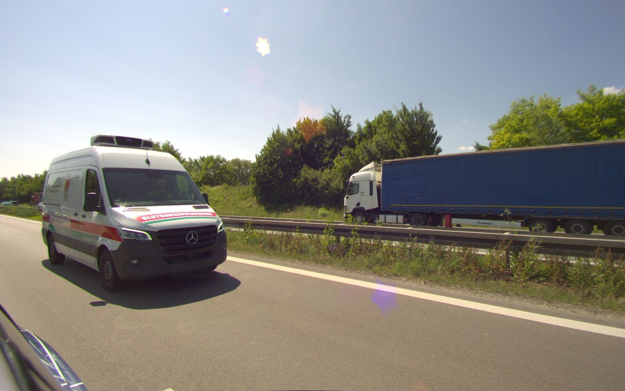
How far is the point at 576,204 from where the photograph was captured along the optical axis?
13772 millimetres

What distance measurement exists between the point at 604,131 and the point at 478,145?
10.5m

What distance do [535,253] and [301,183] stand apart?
35149 millimetres

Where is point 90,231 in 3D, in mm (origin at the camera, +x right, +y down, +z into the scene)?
(-4548, 749, 6807)

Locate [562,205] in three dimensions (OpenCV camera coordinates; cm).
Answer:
(1105, 47, 1409)

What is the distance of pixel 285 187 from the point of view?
42.2 metres

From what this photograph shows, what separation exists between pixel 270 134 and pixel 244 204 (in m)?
10.5

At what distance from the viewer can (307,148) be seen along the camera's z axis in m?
49.5

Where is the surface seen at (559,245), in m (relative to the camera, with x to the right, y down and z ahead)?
(4.18, 0.83, 5.41)

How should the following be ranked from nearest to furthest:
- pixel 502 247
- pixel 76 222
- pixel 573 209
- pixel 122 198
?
pixel 502 247, pixel 76 222, pixel 122 198, pixel 573 209

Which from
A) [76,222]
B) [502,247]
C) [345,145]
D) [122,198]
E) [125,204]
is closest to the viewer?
[502,247]

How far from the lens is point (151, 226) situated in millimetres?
7594

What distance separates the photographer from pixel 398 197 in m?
19.0

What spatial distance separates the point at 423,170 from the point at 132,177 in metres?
14.6

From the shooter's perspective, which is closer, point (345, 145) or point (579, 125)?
point (579, 125)

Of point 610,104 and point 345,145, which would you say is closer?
point 610,104

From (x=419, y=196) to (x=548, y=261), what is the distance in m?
13.1

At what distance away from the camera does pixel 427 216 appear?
17.9m

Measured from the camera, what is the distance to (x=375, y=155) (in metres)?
32.2

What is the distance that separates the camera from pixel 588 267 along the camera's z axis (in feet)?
16.4

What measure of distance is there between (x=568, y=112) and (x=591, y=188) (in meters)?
18.6

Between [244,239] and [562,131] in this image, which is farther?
[562,131]

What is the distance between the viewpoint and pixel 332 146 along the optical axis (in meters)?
44.9
